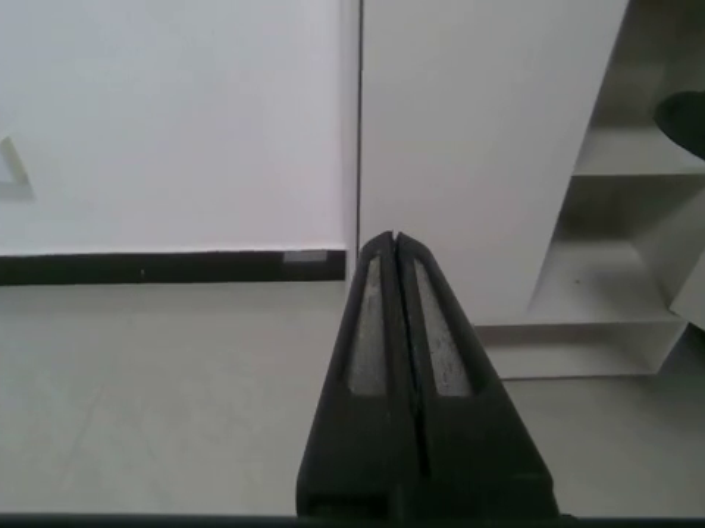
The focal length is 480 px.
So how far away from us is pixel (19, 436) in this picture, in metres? ~0.589 meters
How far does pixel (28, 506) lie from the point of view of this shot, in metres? ~0.528 meters
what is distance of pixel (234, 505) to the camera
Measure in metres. ~0.535 meters
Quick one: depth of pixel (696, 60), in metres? ~0.562 meters
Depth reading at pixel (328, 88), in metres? ~0.619 meters
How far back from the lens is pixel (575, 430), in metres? ~0.630 meters
